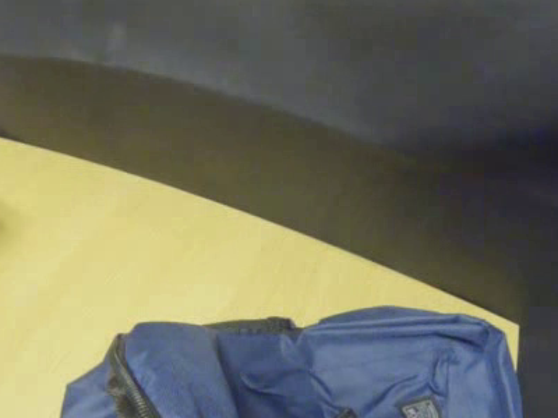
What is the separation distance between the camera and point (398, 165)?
1.300 feet

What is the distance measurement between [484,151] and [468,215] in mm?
79

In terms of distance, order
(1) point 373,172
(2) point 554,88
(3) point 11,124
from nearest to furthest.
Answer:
(2) point 554,88, (1) point 373,172, (3) point 11,124

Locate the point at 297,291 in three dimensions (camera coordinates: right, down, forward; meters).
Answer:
(0.021, 0.099, 0.481)

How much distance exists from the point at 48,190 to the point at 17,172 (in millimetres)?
79

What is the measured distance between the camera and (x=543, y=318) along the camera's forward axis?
0.418 m

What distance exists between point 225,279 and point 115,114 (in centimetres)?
25.1

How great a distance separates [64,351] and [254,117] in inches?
12.11

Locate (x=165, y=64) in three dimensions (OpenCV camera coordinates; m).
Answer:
(-0.102, -0.166, 0.421)

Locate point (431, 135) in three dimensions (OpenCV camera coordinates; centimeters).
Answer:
(12.2, -7.5, 36.2)

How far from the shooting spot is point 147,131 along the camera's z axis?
507mm

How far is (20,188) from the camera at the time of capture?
1.831 ft

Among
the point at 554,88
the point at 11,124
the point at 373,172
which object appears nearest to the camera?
the point at 554,88

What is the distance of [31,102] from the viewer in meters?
0.541

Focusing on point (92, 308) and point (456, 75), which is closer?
point (456, 75)

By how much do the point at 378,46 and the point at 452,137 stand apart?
0.323 ft

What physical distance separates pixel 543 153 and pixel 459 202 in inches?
3.83

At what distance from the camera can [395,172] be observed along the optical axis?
1.327 feet

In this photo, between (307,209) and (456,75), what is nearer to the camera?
(456,75)

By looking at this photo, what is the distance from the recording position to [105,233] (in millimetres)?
509

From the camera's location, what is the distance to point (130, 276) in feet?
1.529

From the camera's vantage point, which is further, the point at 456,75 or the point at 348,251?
the point at 348,251

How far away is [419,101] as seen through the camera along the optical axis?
0.348 metres
